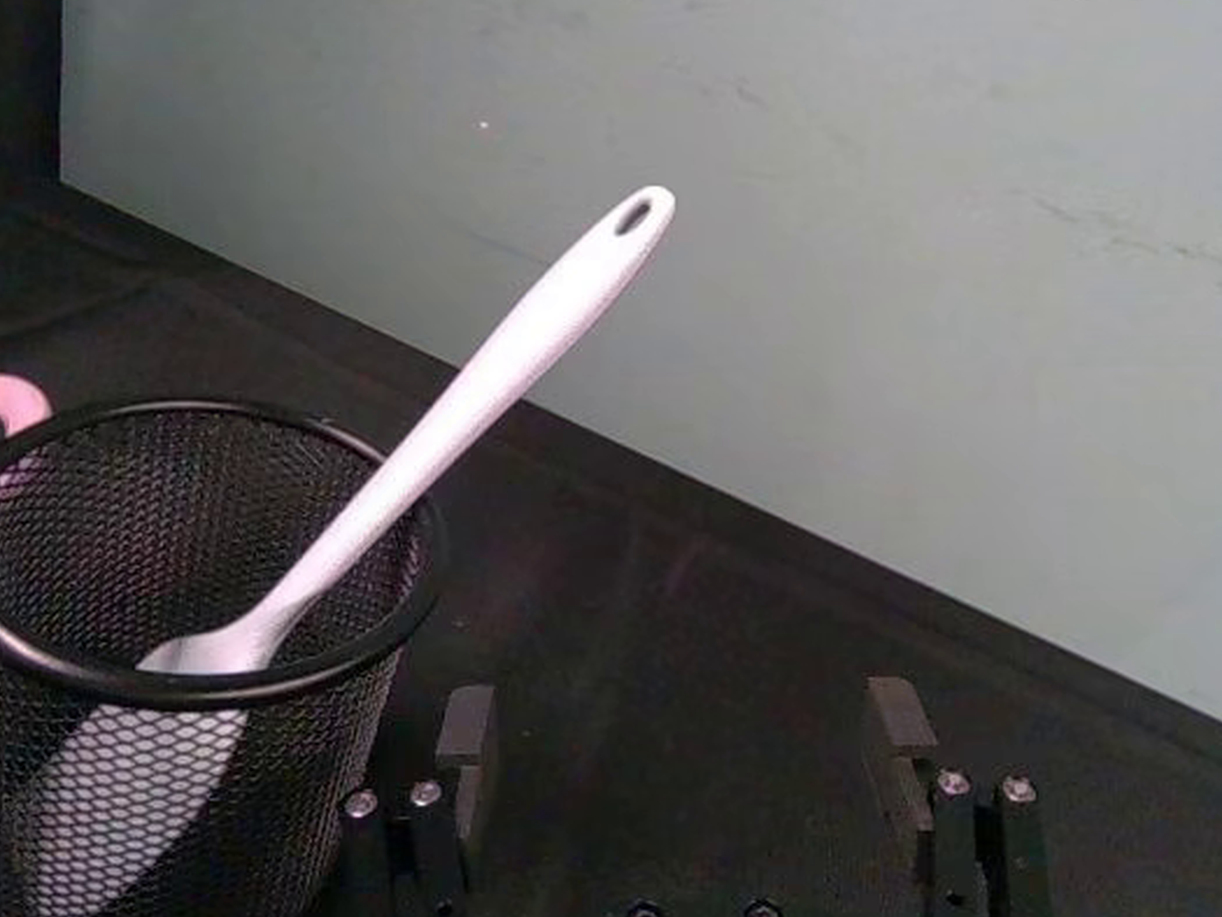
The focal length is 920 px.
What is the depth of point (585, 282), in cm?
19.8
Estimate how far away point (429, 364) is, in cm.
44.8
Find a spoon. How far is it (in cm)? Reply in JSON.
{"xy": [131, 750], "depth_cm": 15.2}
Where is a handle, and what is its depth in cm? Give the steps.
Location: (597, 268)
Endpoints: (245, 622), (671, 196)
Size in the image = sqrt((671 - 245)^2 + (622 - 196)^2) = 602 px
Real size ≈ 13.2 cm
Depth = focal length * real size / size in the image = 920 * 13.2 / 602 = 20.2 cm
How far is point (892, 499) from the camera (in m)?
0.747
